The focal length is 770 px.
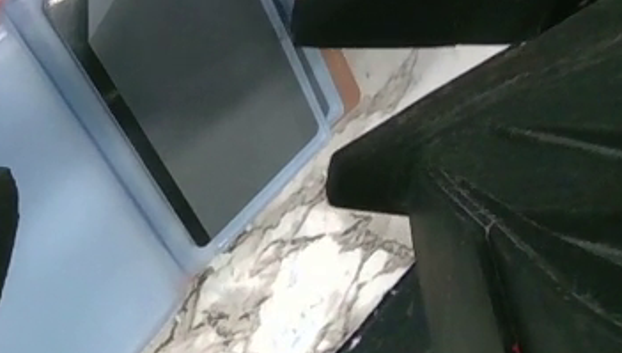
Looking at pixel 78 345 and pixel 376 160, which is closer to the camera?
pixel 376 160

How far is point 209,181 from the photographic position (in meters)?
0.215

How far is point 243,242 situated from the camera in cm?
24.6

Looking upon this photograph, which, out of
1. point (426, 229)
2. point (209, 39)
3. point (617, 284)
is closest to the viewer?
point (617, 284)

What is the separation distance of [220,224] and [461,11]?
0.092 metres

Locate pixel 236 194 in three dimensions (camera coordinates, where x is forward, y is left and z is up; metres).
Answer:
(0.223, 0.022, -0.005)

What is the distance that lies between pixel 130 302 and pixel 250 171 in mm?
50

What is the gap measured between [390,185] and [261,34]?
76 millimetres

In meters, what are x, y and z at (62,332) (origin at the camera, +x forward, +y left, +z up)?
(0.190, 0.061, -0.038)

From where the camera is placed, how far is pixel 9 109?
0.169 metres

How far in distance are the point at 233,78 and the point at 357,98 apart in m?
0.060

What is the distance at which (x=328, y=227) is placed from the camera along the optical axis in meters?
0.276

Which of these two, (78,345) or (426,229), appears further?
(78,345)

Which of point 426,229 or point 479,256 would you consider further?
point 426,229

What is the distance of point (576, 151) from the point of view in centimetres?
15.9

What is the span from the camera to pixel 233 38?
0.207m

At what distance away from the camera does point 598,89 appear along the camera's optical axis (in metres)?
0.150

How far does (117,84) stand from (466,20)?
101 millimetres

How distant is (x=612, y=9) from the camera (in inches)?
5.56

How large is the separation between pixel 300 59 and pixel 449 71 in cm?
9.9

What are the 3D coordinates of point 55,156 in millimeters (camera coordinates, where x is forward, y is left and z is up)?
(180, 61, 5)

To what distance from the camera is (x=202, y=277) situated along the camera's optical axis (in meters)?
0.236

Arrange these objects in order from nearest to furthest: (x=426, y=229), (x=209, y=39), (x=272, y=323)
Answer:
1. (x=426, y=229)
2. (x=209, y=39)
3. (x=272, y=323)
